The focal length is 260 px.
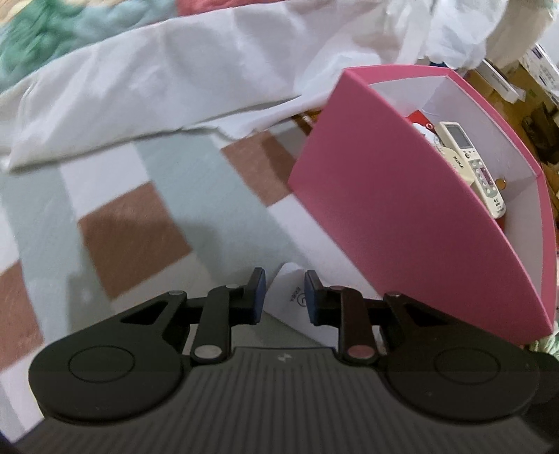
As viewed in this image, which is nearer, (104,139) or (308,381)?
(308,381)

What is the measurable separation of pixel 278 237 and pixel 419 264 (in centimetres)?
9.9

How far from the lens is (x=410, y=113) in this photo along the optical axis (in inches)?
11.80

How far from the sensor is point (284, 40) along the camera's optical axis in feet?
0.620

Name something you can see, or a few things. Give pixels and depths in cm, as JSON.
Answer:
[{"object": "pink box", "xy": [401, 215], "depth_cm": 13.8}, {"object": "checked cloth", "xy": [132, 238], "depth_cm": 15.7}, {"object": "rumpled white sheet", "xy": [174, 87], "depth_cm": 16.8}]

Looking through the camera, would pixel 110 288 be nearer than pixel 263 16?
Yes

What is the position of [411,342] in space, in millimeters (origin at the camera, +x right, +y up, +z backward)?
(36, -35, -60)

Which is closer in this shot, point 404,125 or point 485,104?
point 404,125

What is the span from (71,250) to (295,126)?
22.9 cm

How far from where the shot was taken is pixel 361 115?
0.419 ft

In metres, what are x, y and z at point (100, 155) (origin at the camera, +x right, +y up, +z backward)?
(-0.145, 0.049, -0.170)

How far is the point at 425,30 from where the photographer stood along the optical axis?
0.287 metres

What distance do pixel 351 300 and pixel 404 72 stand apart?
0.193 m

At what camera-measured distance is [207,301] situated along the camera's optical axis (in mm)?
90

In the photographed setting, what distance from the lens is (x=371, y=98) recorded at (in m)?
0.118

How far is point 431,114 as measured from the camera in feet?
1.057

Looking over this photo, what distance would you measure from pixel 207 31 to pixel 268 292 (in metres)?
0.187

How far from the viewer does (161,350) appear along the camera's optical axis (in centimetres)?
5.8
